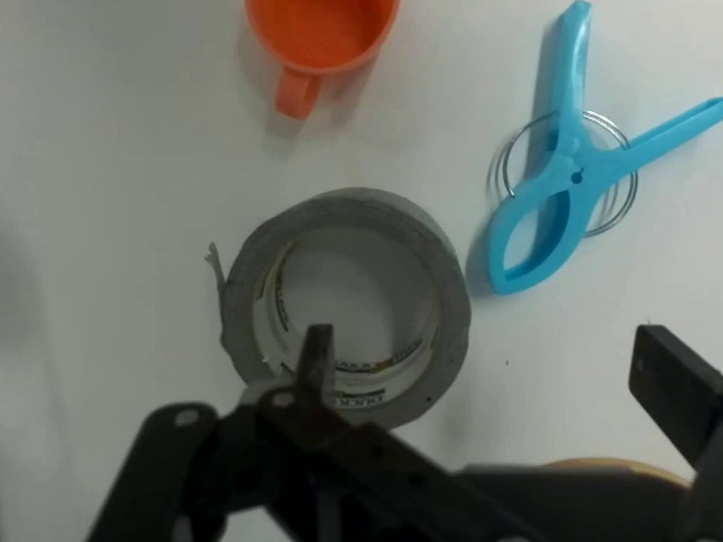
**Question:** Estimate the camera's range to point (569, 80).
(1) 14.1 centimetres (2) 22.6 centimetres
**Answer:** 2

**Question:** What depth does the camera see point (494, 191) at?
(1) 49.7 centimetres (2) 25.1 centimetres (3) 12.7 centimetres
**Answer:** 2

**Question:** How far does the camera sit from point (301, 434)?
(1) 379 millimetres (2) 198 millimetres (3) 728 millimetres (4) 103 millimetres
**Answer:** 4

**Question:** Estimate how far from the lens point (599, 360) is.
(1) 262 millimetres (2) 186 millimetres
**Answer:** 1

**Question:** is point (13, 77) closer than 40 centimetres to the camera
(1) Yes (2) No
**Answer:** 1

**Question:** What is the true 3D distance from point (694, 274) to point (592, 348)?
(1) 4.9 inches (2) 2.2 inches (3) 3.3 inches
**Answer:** 2

